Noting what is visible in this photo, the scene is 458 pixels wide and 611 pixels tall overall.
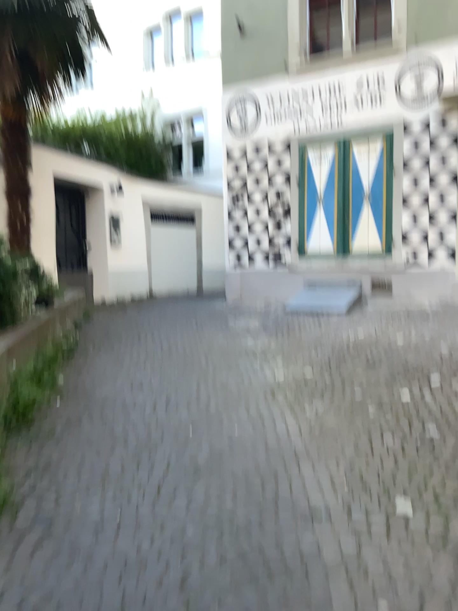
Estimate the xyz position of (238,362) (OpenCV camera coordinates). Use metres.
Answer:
(0.10, 0.60, 4.82)

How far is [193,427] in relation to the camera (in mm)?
3197

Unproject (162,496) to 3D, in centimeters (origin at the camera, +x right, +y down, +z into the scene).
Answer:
(-31, 92, 237)

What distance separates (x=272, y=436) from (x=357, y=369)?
1613 mm

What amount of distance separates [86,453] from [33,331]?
1.85 meters

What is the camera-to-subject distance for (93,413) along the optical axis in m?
3.38

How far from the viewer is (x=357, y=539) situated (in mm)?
2082

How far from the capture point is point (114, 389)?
3.92 metres

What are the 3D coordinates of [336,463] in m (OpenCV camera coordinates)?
(0.58, 0.88, 2.74)

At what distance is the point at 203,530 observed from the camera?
6.98 feet

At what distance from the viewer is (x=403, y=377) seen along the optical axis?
162 inches

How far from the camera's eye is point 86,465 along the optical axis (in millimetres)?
2639

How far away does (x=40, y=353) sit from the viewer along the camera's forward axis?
4180 millimetres

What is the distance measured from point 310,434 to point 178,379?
56.4 inches

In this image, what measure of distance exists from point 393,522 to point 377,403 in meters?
1.46

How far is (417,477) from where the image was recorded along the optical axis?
2.53m

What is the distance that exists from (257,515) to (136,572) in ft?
1.99

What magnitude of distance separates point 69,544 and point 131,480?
0.52 meters
